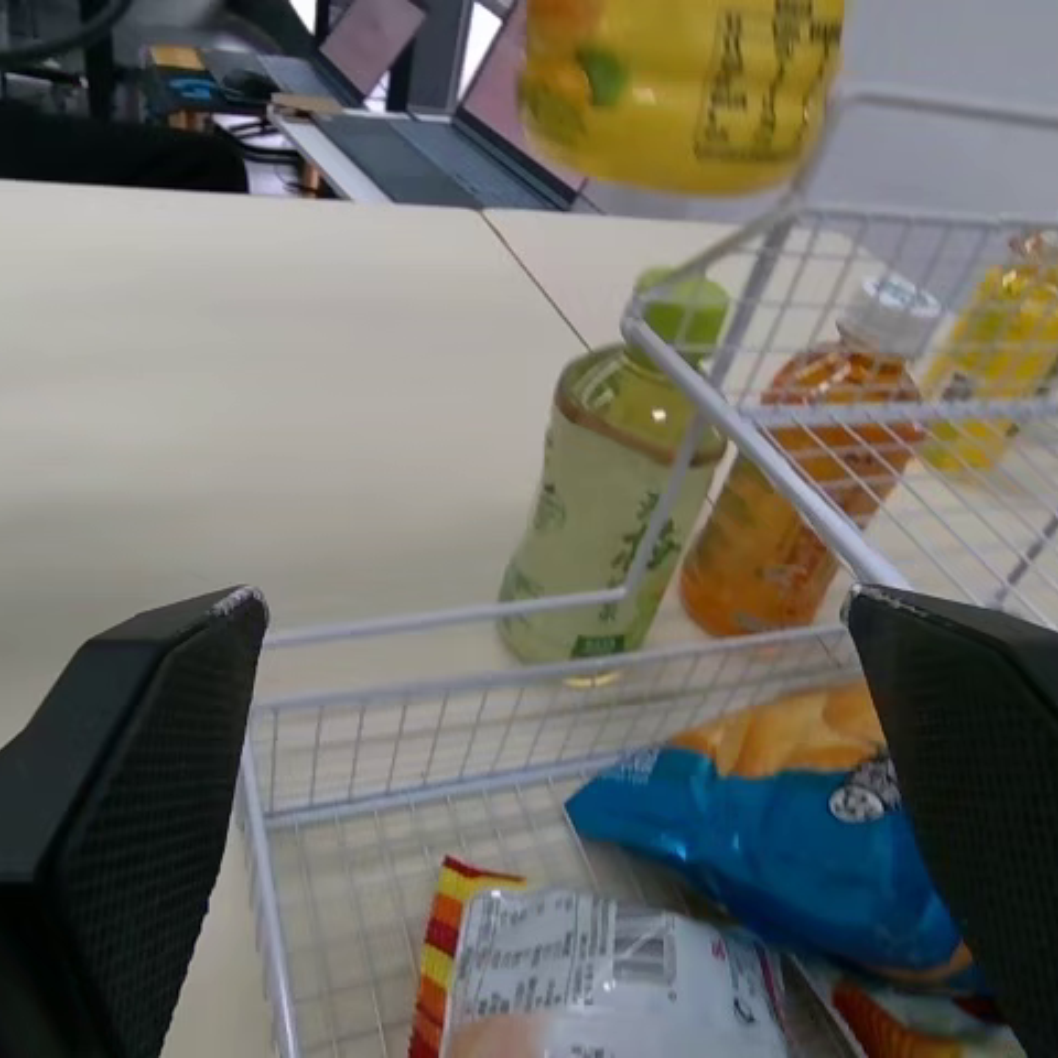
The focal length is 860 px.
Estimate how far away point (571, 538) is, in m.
0.300
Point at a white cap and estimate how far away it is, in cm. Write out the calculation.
Pixel: (891, 314)
Endpoints: (853, 294), (929, 335)
Size in the image = sqrt((929 - 853)^2 + (335 - 294)^2) = 86 px
Physical size: about 2.9 cm
Distance from the camera = focal length * physical size / size in the image = 860 * 2.9 / 86 = 29.0 cm
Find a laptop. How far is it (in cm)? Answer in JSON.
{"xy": [474, 159], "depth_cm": 117.3}
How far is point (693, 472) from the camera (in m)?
0.288
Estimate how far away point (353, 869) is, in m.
0.270
